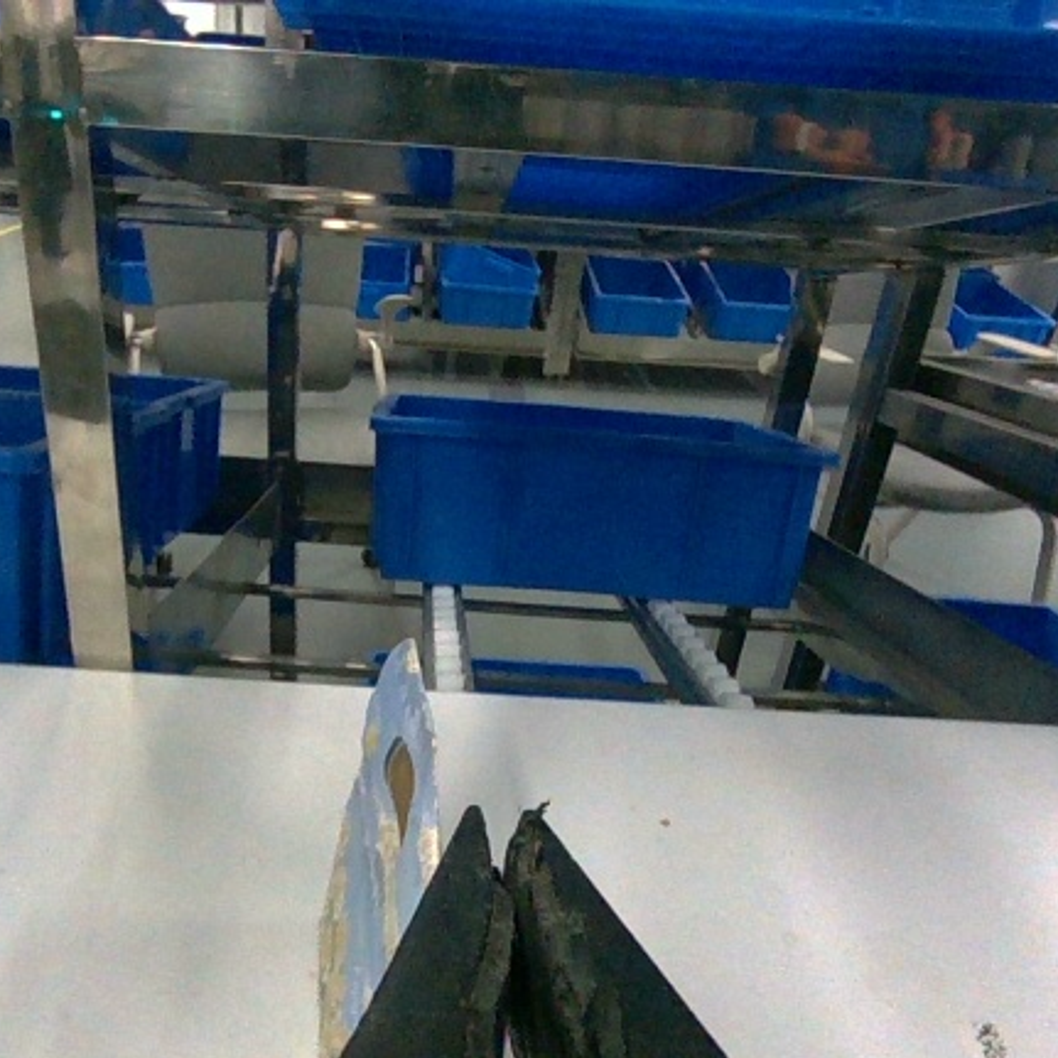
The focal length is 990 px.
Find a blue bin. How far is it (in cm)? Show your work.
Position in the image: (499, 492)
Endpoints: (374, 486), (808, 516)
Size in pixels = √((808 − 374)² + (516 − 486)²) = 435 px
Real size ≈ 42.3 cm
Distance = focal length × real size / size in pixels = 990 × 42.3 / 435 = 96.3 cm
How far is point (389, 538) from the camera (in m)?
1.00
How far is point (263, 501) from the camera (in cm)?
109.5
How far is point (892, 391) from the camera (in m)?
1.08
